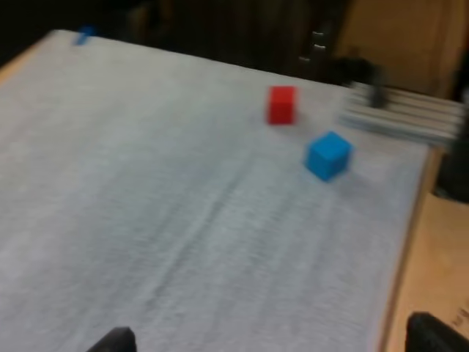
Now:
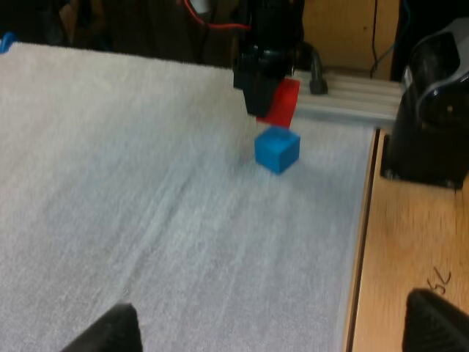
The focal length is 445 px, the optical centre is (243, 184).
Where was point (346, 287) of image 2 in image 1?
[383, 301]
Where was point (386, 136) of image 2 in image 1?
[444, 155]
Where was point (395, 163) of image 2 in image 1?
[447, 182]
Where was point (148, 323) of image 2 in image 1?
[184, 311]
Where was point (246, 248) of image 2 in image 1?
[286, 251]
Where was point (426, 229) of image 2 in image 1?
out of view
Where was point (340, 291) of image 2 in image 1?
[376, 304]
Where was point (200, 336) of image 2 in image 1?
[232, 329]
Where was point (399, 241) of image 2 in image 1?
[443, 261]
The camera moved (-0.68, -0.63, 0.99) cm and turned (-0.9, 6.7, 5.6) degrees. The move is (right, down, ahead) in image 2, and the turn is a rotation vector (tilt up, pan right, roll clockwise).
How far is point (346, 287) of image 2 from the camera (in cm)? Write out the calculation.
Match in image 1: (383, 301)
Lens distortion: small
With the camera's turn undone = (383, 301) rotated by (0.9, -6.7, -5.6) degrees = (337, 279)
Parallax in x = 337 − 346 = -9 px, too small to triangulate
Estimated depth ≈ 43.0 cm
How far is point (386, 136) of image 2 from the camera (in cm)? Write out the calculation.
Match in image 1: (444, 155)
Lens distortion: small
With the camera's turn undone = (444, 155) rotated by (0.9, -6.7, -5.6) degrees = (381, 133)
Parallax in x = 381 − 386 = -5 px, too small to triangulate
Estimated depth ≈ 56.7 cm
